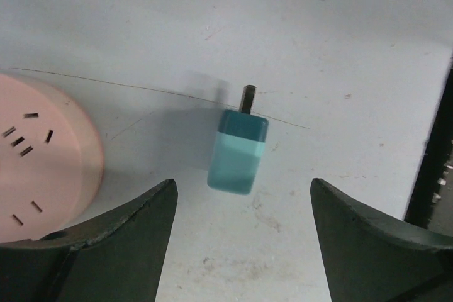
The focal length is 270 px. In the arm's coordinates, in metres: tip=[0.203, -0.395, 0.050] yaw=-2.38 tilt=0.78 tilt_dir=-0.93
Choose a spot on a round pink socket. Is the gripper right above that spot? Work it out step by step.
Round pink socket: pixel (29, 163)
Spot straight below the gripper: (243, 183)
Offset right in the picture ≈ -0.115 m
Offset up in the picture ≈ 0.011 m
Picture right, in the arm's axes = (cos(yaw), sin(yaw)) = (cos(-2.38), sin(-2.38)) = (-0.724, -0.690)
Picture up, in the arm's axes = (-sin(yaw), cos(yaw)) = (0.690, -0.724)
Move = offset right × picture right + offset up × picture up = -0.115 × (-0.724, -0.690) + 0.011 × (0.690, -0.724) = (0.091, 0.071) m
New position = tip + move = (0.203, -0.395) + (0.091, 0.071) = (0.294, -0.324) m
Length of the move = √(0.091² + 0.071²) = 0.115 m
Lined up (within 0.02 m)? 0.115 ≥ 0.02, so no
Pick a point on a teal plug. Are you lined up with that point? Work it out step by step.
Teal plug: pixel (237, 154)
Spot straight below the gripper: (243, 183)
Offset right in the picture ≈ -0.004 m
Offset up in the picture ≈ 0.016 m
Picture right, in the arm's axes = (cos(yaw), sin(yaw)) = (cos(-2.38), sin(-2.38)) = (-0.724, -0.690)
Picture up, in the arm's axes = (-sin(yaw), cos(yaw)) = (0.690, -0.724)
Move = offset right × picture right + offset up × picture up = -0.004 × (-0.724, -0.690) + 0.016 × (0.690, -0.724) = (0.014, -0.009) m
New position = tip + move = (0.203, -0.395) + (0.014, -0.009) = (0.217, -0.404) m
Length of the move = √(0.014² + (-0.009)²) = 0.017 m
Lined up (within 0.02 m)? 0.017 < 0.02, so yes
